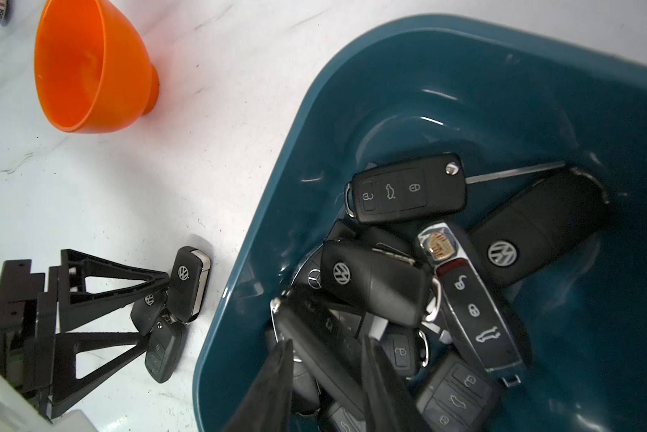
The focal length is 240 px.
Shift needed to aim at the storage box at pixel x=493, y=67, excluding any forward motion in cm? Round it. Return JSON. Use signs: + is right and up. Answer: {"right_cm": 7, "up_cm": 9}
How far in the gripper's pointing direction does the storage box at pixel x=493, y=67 lie beyond the fingertips in cm? Round it. Return JSON. Answer: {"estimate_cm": 5}
